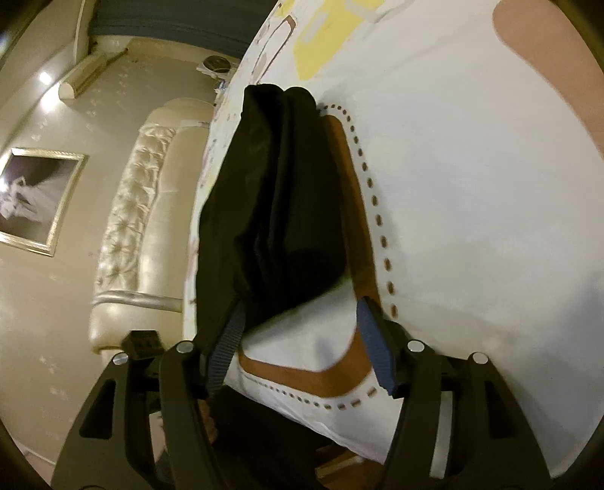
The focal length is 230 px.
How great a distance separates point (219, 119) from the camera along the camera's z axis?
3.520 ft

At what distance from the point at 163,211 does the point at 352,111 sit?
1265mm

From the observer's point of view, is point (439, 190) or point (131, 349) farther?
point (131, 349)

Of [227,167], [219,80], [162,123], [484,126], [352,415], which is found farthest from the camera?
[219,80]

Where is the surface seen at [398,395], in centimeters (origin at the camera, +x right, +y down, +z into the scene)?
(3.3, 5.1, 6.1)

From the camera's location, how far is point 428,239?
0.091 metres

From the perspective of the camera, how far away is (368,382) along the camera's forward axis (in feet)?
0.337

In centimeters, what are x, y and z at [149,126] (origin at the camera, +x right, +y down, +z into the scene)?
(-115.2, -88.7, 131.5)

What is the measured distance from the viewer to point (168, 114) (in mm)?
1351

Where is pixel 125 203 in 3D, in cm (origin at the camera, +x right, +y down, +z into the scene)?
(-105.8, -24.2, 109.3)

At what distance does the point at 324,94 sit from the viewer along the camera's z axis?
0.186 meters

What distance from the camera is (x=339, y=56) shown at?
17.0 centimetres

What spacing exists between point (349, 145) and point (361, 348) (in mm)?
129

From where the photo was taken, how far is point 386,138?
0.389ft

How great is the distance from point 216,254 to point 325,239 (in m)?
0.171

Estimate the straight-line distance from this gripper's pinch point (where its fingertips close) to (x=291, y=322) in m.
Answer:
0.056

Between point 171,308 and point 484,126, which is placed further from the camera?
point 171,308

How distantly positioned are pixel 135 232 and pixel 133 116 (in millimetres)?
1350

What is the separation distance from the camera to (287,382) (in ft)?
0.551

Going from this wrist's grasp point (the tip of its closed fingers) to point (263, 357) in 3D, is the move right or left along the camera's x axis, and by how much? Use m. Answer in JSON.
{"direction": "left", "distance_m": 0.039}

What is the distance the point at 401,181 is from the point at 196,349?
11.9 centimetres

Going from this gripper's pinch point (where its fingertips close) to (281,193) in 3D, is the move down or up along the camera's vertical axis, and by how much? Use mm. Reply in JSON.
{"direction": "up", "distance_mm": 62}

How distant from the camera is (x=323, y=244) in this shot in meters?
0.107

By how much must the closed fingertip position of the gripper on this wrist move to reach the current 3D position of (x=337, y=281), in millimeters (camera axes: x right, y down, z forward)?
(21, -13, 10)

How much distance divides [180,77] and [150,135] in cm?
125.3

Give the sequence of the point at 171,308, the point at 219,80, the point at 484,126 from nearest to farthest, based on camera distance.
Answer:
the point at 484,126 → the point at 171,308 → the point at 219,80

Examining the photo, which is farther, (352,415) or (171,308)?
(171,308)
